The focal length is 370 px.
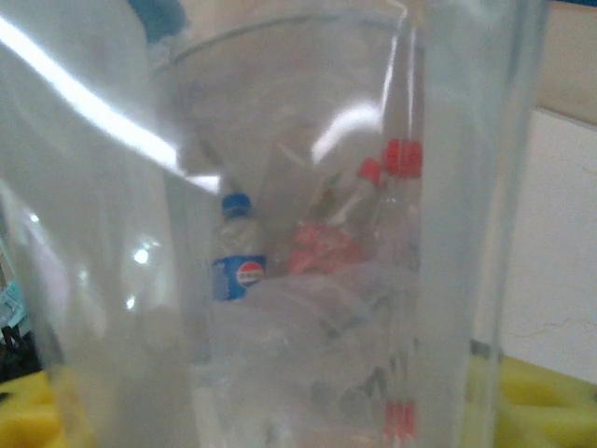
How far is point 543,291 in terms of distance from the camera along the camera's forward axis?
0.38 m

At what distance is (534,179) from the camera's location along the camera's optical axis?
452mm

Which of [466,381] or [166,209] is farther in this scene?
[166,209]

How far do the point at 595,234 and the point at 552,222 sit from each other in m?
0.04

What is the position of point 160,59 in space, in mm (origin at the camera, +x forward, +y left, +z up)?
(225, 84, 102)

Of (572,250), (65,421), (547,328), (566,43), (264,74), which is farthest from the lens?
(566,43)

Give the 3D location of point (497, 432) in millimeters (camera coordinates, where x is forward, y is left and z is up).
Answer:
(59, -33, -34)

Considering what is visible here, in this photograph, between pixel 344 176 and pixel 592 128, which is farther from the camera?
pixel 592 128

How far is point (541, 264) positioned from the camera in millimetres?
395

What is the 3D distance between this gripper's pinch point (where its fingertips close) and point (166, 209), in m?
0.17

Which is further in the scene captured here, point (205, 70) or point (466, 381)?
point (205, 70)

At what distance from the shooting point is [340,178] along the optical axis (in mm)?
242

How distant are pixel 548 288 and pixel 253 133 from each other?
34.7cm

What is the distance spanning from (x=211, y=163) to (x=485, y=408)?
217 mm

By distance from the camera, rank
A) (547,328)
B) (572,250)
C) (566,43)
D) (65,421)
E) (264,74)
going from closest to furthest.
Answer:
(65,421) → (264,74) → (547,328) → (572,250) → (566,43)

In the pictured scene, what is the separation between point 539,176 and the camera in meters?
0.45

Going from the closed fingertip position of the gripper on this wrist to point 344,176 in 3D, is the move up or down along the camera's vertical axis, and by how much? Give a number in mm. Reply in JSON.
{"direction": "up", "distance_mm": 65}

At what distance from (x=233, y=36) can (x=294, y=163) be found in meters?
0.09

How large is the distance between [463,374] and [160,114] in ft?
0.74

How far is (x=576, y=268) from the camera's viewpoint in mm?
383

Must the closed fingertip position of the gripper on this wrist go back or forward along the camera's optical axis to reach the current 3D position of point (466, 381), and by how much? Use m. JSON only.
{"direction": "back", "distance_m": 0.025}

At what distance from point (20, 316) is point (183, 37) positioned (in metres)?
0.55

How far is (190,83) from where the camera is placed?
0.756 feet

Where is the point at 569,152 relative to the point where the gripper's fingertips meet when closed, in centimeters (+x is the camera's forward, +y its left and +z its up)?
(36.5, -34.4, 12.4)

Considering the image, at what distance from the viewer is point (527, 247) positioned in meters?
0.41

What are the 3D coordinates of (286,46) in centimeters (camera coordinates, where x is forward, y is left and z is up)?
(22.0, 0.6, 10.7)

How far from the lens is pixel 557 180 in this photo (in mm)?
443
